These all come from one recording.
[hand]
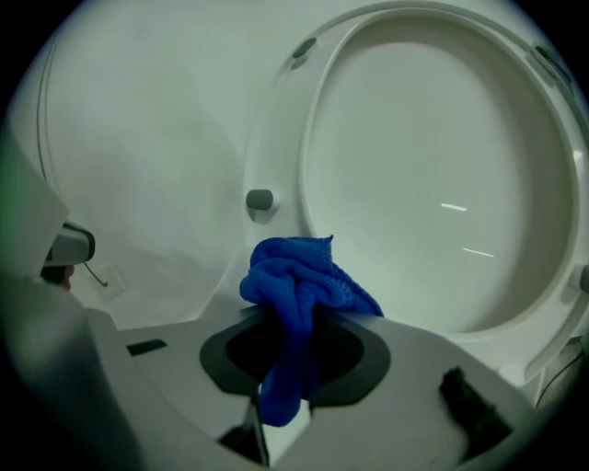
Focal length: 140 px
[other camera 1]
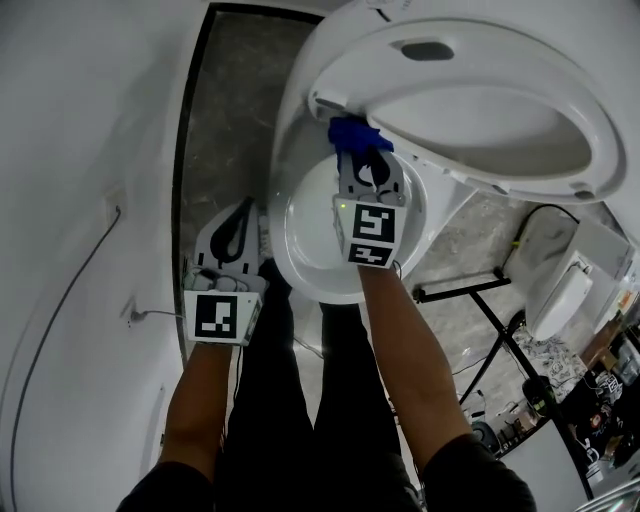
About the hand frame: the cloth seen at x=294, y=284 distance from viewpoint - 9.8 cm
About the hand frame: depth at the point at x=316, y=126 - 10.6 cm
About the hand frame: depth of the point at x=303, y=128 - 11.1 cm
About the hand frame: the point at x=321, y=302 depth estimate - 9.3 cm
